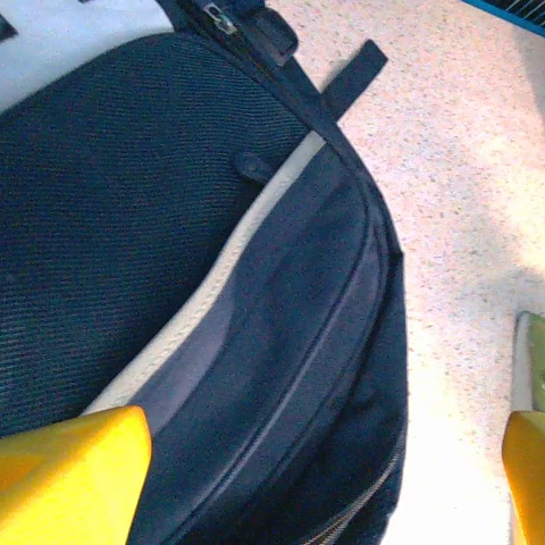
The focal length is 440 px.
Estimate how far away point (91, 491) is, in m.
0.074
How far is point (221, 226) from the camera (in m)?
0.207
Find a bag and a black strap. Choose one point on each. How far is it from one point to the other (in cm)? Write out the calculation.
Bag: pixel (178, 249), depth ~ 19.4 cm
Black strap: pixel (362, 68), depth ~ 36.8 cm
Gap across the image ~ 18.8 cm
Depth gap = 36.8 - 19.4 = 17.4 cm
Distance = sqrt(gap across the image**2 + depth gap**2) = sqrt(18.8**2 + 17.4**2) = 25.6 cm
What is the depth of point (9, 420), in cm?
15.2
